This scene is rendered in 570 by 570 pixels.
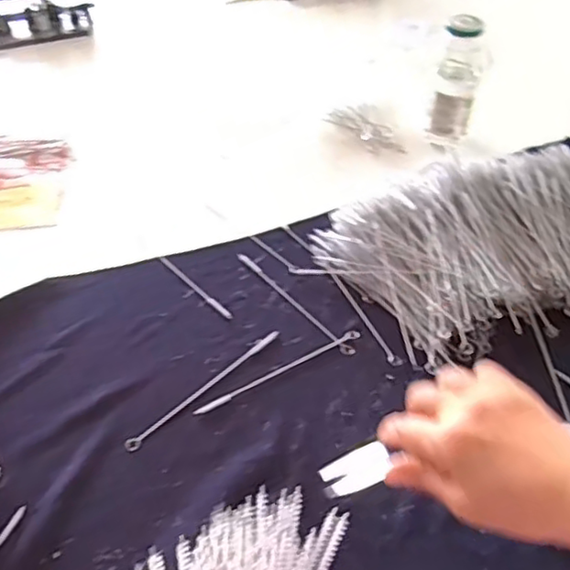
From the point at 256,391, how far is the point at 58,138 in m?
0.457

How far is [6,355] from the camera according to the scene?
0.594 metres

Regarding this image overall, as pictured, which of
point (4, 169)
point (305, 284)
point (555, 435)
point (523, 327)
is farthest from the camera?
point (4, 169)

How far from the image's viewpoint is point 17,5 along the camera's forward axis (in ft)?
3.202

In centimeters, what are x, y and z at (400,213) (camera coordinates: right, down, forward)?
(12.3, -7.7, 66.7)

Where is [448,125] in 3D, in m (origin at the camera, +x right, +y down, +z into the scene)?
(0.204, -0.199, 0.772)

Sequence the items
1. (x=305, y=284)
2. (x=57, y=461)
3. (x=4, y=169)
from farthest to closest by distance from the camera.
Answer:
(x=4, y=169) → (x=305, y=284) → (x=57, y=461)

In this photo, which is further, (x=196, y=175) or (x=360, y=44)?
(x=360, y=44)

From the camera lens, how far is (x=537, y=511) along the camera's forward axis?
1.095 ft

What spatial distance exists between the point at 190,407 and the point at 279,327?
11.5cm

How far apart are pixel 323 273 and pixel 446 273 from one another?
0.127 m

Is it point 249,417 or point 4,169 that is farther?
point 4,169

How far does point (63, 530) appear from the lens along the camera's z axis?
1.637 ft

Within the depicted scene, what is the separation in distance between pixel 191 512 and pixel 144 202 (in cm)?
36.7

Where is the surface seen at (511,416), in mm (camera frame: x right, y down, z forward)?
(127, 74, 358)

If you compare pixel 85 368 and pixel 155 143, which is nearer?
pixel 85 368

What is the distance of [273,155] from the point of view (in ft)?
2.615

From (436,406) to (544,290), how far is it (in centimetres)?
27.3

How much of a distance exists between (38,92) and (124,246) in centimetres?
38.5

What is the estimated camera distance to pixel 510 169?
2.233 ft

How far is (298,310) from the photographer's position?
63.3cm

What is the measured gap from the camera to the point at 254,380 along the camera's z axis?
58.4 cm

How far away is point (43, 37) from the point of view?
98.3 centimetres
